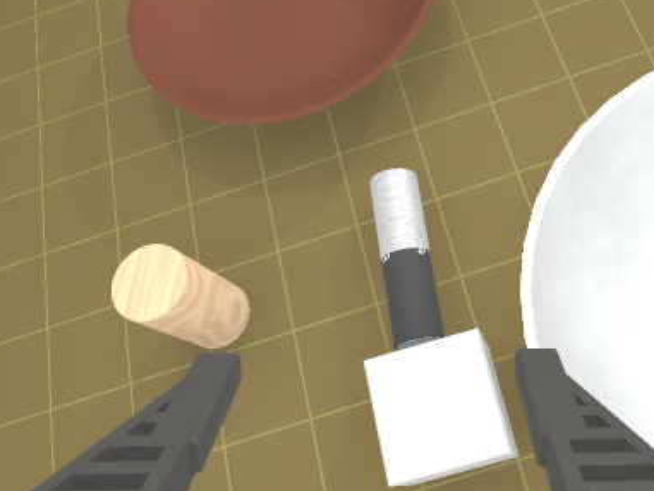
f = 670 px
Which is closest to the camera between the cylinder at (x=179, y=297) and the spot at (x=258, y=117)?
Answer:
cylinder at (x=179, y=297)
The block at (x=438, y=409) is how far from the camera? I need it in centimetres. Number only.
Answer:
19.6
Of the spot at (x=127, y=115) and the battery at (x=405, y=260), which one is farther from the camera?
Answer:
spot at (x=127, y=115)
